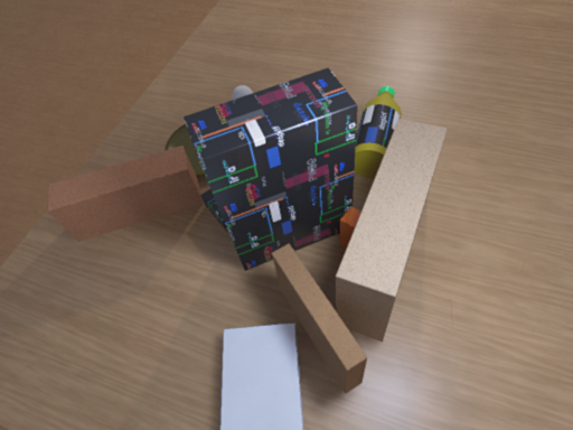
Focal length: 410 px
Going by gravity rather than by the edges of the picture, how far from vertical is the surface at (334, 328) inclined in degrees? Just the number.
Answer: 90
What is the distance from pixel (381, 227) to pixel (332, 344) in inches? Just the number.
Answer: 5.3
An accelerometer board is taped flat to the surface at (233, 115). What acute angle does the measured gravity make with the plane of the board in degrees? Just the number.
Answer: 90
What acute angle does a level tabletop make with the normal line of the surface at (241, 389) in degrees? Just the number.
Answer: 90
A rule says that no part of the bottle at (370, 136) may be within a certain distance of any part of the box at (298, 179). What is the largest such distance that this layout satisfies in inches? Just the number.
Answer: 2.0
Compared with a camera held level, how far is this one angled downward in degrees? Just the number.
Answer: 55
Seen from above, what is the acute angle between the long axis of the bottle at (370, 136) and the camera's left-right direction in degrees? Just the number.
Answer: 74
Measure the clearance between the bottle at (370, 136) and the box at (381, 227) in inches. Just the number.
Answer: 0.4
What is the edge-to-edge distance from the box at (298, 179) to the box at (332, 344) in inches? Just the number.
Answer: 1.9
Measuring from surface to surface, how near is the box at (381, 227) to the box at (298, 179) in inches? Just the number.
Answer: 1.2
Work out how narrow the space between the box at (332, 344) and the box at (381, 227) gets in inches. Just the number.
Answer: 0.5
